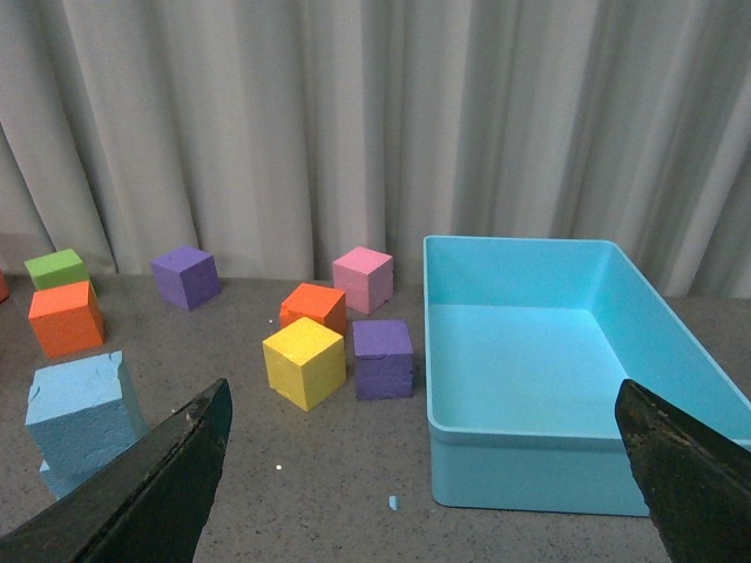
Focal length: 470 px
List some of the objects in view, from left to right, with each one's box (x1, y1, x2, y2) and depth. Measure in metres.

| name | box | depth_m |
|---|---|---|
| green cube | [25, 249, 89, 290] | 0.629 |
| light blue cube | [26, 352, 149, 479] | 0.329 |
| orange cube | [28, 280, 104, 358] | 0.544 |
| purple cube | [151, 246, 221, 311] | 0.625 |
| yellow cube | [263, 318, 346, 412] | 0.448 |
| orange cube | [280, 283, 347, 335] | 0.536 |
| pink cube | [333, 246, 393, 314] | 0.610 |
| purple cube | [352, 319, 414, 400] | 0.465 |
| light blue plastic bin | [424, 236, 751, 516] | 0.569 |

